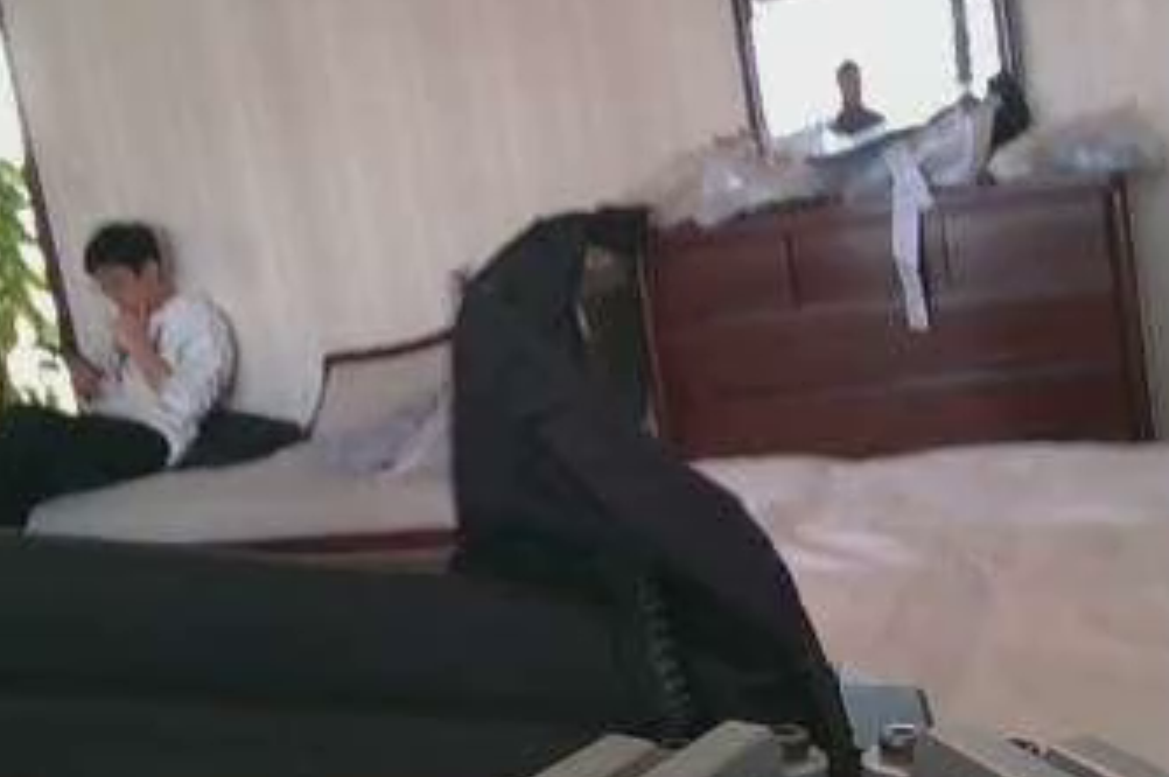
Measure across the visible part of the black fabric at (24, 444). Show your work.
Real size ~ 26.6 cm
Opposite edges: (9, 406), (47, 499)
Size in pixels = sqrt((47 - 9)**2 + (499 - 406)**2) = 100 px
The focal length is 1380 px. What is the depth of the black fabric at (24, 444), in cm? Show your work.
Distance = focal length * real size / size in pixels = 1380 * 26.6 / 100 = 367.1 cm
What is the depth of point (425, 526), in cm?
317.4
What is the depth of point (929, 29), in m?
3.41
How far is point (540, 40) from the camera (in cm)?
374.6
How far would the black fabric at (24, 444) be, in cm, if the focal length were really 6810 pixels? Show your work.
Distance = focal length * real size / size in pixels = 6810 * 26.6 / 100 = 1811.5 cm
